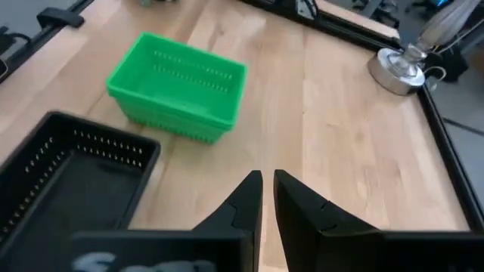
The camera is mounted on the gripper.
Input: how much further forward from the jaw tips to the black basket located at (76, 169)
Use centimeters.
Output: 14.4 centimeters
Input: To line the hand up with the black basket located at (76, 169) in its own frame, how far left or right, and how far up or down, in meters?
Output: 0.196 meters left / 0.073 meters down
